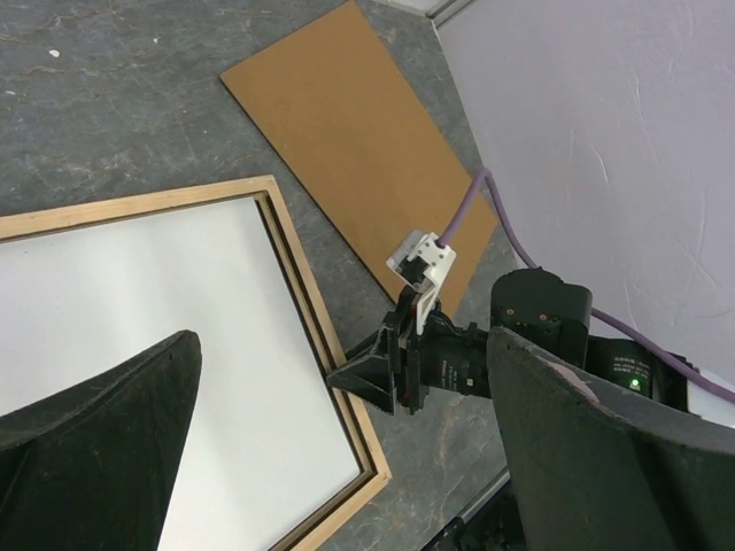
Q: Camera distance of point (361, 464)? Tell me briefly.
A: Roughly 0.50 m.
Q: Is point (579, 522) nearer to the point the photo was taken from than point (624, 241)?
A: Yes
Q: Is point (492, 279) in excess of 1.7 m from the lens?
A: No
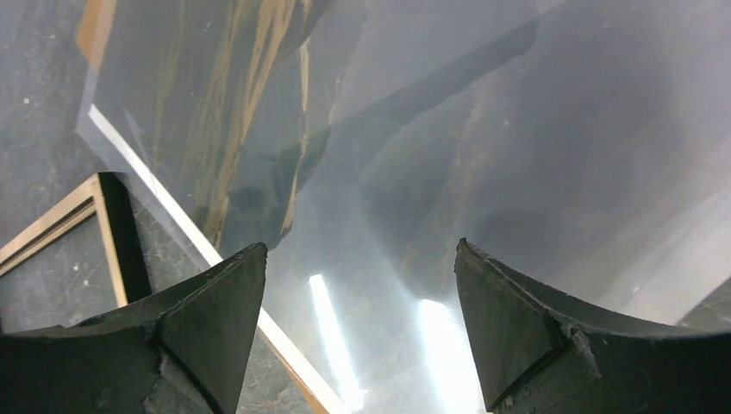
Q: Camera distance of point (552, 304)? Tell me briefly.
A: Roughly 0.08 m.
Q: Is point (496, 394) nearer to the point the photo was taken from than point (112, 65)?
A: Yes
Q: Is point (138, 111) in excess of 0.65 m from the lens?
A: No
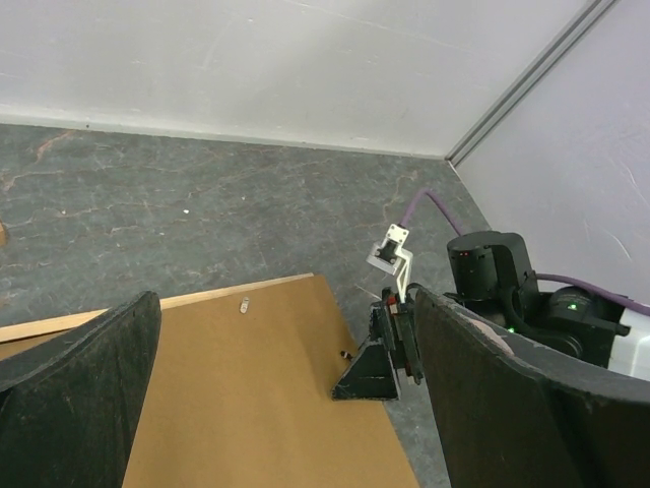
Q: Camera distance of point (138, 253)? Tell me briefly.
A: Roughly 0.54 m.
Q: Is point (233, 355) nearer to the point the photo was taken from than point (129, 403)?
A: No
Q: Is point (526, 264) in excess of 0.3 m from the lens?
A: Yes
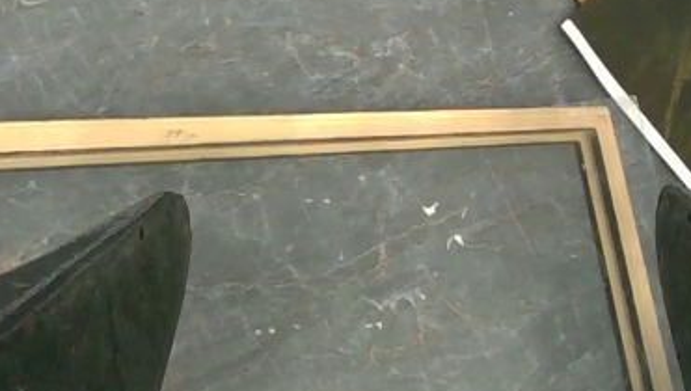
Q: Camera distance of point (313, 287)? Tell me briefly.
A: Roughly 0.45 m.
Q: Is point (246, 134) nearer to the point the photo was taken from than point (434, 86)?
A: Yes
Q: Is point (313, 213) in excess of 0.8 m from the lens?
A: No
